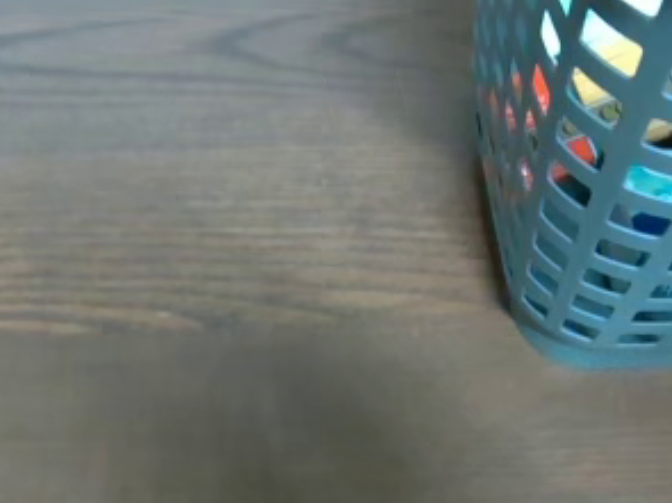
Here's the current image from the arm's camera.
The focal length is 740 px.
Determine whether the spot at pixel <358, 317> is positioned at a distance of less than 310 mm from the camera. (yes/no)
no

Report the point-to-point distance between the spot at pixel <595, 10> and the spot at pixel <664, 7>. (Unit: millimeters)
Somewhere around 27 mm.

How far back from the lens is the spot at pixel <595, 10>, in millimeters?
Estimated at 235 mm.

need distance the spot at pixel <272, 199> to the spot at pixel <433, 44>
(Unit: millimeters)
My estimate is 196 mm.

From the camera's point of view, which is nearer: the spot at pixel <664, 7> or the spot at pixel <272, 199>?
Pretty sure it's the spot at pixel <664, 7>.

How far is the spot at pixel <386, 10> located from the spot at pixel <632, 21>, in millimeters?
About 400 mm apart.

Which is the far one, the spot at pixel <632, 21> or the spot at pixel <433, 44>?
The spot at pixel <433, 44> sits farther back.

